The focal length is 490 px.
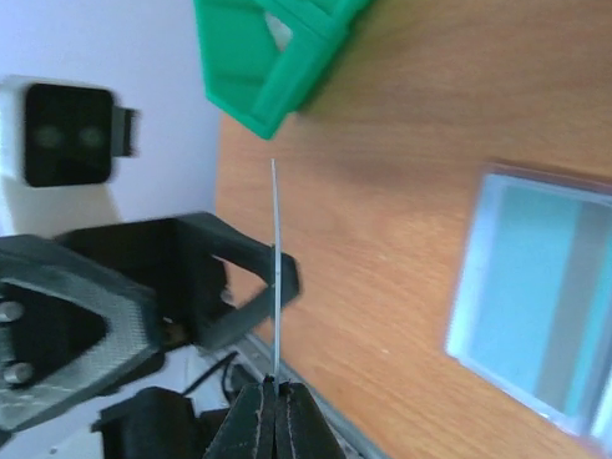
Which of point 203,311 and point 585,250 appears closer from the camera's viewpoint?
point 585,250

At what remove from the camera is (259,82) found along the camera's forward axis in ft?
1.414

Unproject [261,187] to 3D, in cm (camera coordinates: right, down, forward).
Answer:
(-4.7, -4.3, 50.8)

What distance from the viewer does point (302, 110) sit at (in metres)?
0.429

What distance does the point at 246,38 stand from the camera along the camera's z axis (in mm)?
451

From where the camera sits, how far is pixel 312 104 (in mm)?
413

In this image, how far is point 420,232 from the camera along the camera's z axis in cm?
29.4

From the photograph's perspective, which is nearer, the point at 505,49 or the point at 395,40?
the point at 505,49

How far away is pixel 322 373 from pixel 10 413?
27.1cm

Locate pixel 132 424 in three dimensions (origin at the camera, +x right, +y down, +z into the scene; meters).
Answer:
(-0.143, 0.161, 0.391)

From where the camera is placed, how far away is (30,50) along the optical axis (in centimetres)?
58.1

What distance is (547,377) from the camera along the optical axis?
20.8 cm

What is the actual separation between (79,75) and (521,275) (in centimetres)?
59.2

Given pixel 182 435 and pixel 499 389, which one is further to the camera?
pixel 182 435

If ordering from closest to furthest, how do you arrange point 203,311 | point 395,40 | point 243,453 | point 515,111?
1. point 243,453
2. point 203,311
3. point 515,111
4. point 395,40

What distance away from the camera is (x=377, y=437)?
1.082 feet

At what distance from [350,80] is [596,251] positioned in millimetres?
221

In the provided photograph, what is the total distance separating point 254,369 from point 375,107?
0.991 ft

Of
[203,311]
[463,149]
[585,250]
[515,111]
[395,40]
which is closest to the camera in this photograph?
[585,250]

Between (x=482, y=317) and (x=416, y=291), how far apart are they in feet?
0.209

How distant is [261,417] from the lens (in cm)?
7.6

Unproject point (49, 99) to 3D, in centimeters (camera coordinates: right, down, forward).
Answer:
(-9.8, -5.0, 18.0)

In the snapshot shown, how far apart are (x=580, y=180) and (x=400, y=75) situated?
0.453ft
